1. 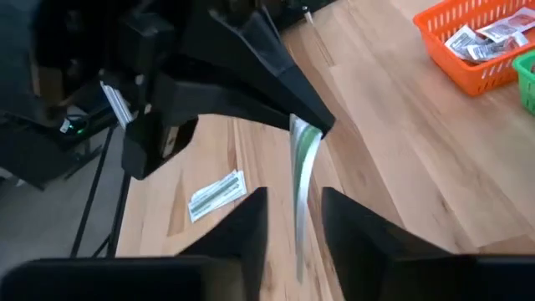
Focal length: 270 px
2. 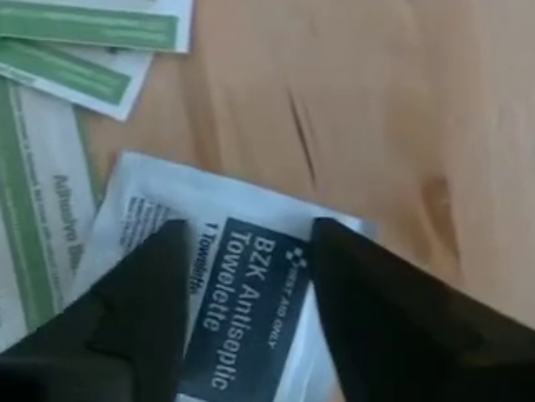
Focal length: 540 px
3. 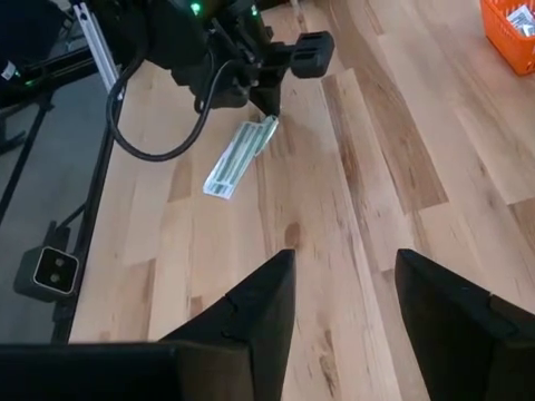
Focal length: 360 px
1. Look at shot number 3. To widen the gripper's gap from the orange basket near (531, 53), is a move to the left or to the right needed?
left
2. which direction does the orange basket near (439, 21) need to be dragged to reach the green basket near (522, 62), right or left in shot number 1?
right
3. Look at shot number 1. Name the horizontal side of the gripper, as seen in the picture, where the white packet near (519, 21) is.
right
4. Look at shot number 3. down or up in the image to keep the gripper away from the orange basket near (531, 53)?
down
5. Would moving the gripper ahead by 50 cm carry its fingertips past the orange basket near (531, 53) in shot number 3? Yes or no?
yes
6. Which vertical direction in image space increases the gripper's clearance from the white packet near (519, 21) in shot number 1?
down
